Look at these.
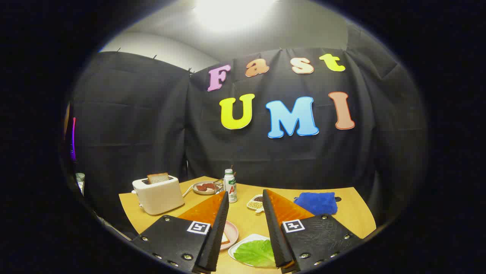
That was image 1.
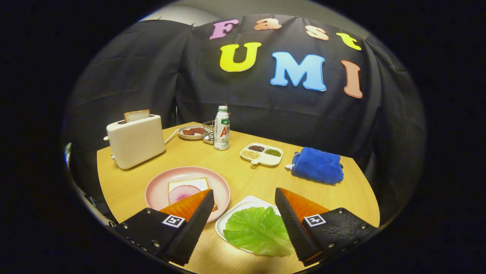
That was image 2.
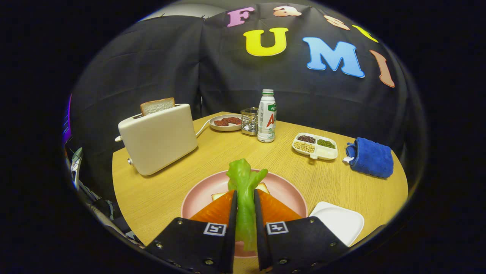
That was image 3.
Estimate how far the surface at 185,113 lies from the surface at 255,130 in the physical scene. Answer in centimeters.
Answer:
about 26.9 cm
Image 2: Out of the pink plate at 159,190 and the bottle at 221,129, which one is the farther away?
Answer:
the bottle
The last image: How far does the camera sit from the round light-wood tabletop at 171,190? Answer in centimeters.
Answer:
about 21.2 cm
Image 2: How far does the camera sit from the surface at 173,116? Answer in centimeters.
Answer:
about 95.0 cm
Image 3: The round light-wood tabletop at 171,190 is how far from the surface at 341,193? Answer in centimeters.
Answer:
about 38.2 cm
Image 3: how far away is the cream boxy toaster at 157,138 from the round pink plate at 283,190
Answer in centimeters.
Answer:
about 31.3 cm
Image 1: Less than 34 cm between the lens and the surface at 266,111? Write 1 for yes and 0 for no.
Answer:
0
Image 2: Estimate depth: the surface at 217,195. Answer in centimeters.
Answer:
about 25.3 cm
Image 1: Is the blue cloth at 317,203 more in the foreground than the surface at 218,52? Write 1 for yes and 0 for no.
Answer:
1
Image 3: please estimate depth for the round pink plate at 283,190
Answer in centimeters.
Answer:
about 20.4 cm
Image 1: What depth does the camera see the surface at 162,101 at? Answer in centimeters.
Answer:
about 88.3 cm
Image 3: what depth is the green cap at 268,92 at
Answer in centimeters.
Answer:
about 36.1 cm
